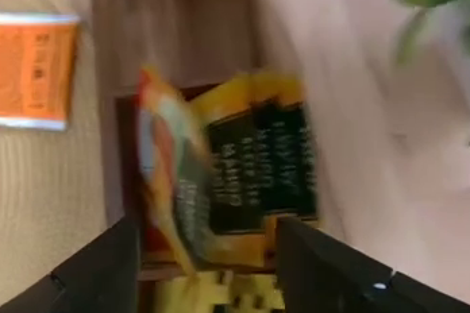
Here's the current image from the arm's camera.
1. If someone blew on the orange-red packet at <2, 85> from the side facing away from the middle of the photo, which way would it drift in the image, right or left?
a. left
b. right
b
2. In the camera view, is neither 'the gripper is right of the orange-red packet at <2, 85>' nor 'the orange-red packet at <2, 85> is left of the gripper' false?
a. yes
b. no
a
